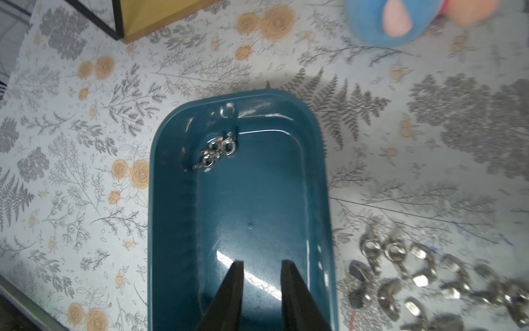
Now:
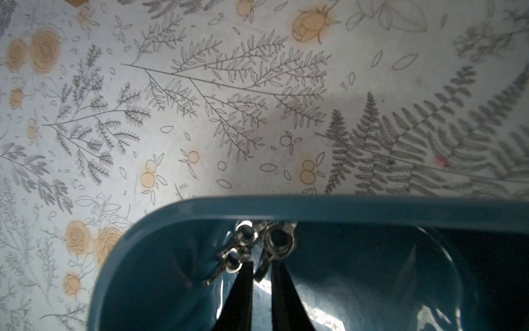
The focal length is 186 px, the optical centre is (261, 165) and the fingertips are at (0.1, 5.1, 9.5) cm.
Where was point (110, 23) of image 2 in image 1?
[145, 52]
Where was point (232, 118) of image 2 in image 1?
[208, 95]
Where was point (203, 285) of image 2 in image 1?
[192, 170]
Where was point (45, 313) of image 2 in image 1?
[94, 219]
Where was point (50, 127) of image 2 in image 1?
[105, 108]
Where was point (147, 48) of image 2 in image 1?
[165, 64]
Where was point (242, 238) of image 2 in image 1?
[211, 148]
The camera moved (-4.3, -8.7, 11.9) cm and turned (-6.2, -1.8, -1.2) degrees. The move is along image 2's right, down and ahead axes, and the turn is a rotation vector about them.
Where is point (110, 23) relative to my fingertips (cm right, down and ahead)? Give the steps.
Same point in image 1: (145, 52)
Lens distortion: small
Without the rotation = (145, 52) rotated by (6.2, 1.8, 1.2) degrees = (147, 22)
Disparity in x = 147 - 110 = 37 px
Pixels from centre = 147 - 261 = -114 px
Depth = (focal length * move right - pixels from centre * move ahead) / disparity = (186 * (-4.3) - (-114) * 11.9) / 37 = (-799.8 - (-1356.6)) / 37 = 556.8 / 37 = 15.0 cm
Right of the camera ≈ -12.2 cm
Down from the camera ≈ -10.7 cm
Offset = (right, down, depth) - fingertips = (-12.2, -10.7, 15.0) - (0.1, 5.1, 9.5) = (-12.3, -15.8, 5.5) cm
Between the fingers? no
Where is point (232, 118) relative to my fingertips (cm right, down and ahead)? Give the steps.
Same point in image 1: (208, 95)
Lens distortion: small, but non-square pixels can throw off triangulation
Depth ≈ 12.3 cm
Right of the camera ≈ -2.0 cm
Down from the camera ≈ -2.9 cm
Offset = (right, down, depth) - fingertips = (-2.0, -2.9, 12.3) - (0.1, 5.1, 9.5) = (-2.1, -8.0, 2.8) cm
Between the fingers? no
